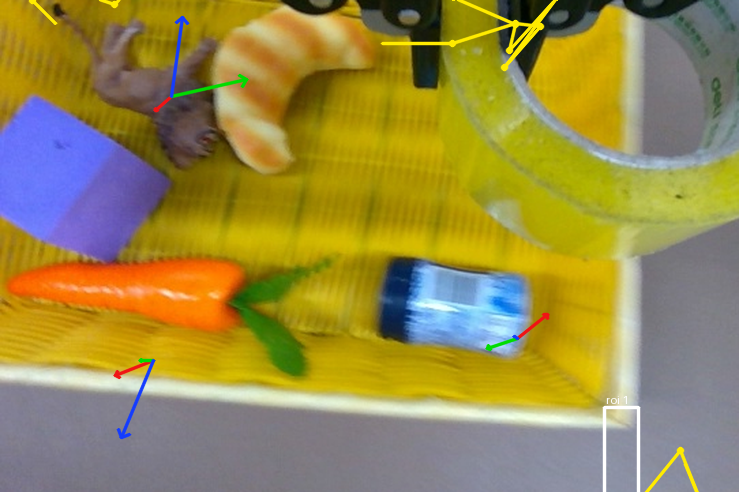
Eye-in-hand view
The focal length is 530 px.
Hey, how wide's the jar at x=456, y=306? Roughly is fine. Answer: 0.04 m
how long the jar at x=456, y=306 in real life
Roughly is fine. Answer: Around 0.08 m long.
